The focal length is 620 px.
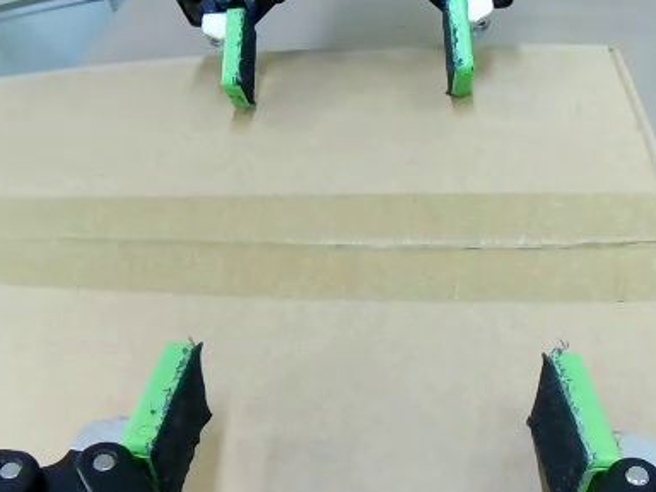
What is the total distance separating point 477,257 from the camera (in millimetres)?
190

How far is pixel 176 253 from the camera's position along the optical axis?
202 millimetres

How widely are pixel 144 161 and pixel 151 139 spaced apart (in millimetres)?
14

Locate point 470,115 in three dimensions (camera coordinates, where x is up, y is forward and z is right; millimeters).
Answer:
(50, 232, 55)

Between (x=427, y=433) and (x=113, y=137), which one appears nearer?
(x=427, y=433)

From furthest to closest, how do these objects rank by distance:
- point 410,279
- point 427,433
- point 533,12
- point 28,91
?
point 533,12 → point 28,91 → point 410,279 → point 427,433

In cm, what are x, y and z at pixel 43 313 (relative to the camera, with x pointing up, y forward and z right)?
(-2.3, 19.2, -9.5)

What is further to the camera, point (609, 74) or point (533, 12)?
point (533, 12)

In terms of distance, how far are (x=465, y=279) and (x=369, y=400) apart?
0.052m

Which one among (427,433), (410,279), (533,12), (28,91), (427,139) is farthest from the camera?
(533,12)

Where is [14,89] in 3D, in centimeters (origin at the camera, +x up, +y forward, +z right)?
(8.3, 30.1, -17.1)

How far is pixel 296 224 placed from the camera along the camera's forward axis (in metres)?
0.211

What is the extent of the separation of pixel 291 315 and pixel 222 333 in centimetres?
2.1

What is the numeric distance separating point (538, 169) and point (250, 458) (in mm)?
133

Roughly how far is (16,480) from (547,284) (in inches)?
5.93

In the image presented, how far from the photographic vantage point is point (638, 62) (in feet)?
1.382

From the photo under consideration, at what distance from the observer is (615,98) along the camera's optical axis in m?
0.223

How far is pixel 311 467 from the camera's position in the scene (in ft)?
0.478

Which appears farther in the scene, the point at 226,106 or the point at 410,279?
the point at 226,106

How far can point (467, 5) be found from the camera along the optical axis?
0.770 ft

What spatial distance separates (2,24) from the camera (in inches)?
59.21

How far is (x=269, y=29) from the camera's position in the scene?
0.524 meters

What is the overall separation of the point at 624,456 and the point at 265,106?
0.201 m
